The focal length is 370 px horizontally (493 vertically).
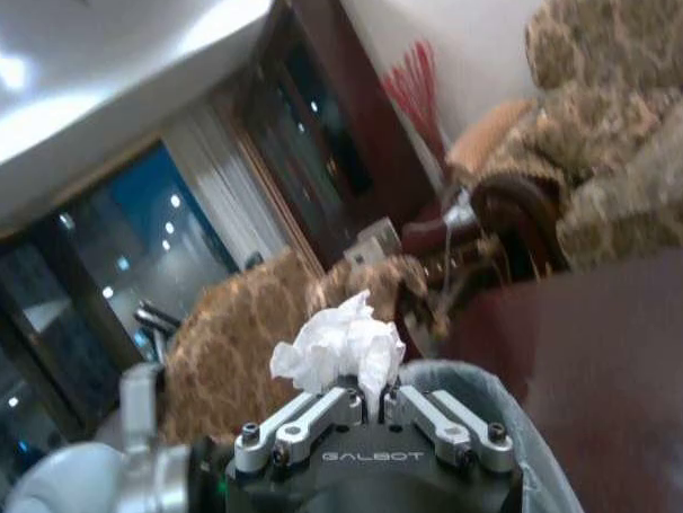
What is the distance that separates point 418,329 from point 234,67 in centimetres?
307.2

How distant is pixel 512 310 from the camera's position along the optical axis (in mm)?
1056

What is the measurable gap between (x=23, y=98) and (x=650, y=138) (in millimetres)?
3290

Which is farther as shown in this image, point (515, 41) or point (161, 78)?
point (161, 78)

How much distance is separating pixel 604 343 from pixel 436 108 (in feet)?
6.942

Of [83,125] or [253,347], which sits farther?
[83,125]

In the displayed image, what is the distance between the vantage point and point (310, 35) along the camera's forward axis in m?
2.633

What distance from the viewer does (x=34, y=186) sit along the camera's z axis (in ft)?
8.937

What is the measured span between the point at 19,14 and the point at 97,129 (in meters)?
0.643

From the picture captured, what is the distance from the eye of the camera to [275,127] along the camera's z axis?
3462 mm

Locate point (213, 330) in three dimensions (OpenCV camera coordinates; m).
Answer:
(-0.640, 0.279, 1.825)

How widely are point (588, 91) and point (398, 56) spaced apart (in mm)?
1451

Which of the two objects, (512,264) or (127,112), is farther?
(127,112)

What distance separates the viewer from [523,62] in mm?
2117

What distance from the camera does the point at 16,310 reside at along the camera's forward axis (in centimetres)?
293.4

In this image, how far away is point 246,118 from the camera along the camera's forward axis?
3761 mm

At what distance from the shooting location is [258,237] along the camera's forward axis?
13.262ft

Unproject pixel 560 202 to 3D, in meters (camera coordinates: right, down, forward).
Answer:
(0.851, -0.157, 1.420)

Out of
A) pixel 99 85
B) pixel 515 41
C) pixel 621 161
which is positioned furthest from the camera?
pixel 99 85

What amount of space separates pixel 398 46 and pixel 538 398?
7.674 ft

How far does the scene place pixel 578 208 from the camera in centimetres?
133.2

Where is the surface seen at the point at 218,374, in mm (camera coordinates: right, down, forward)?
(-604, 434, 1782)

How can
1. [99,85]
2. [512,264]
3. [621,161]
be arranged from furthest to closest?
[99,85] > [512,264] > [621,161]
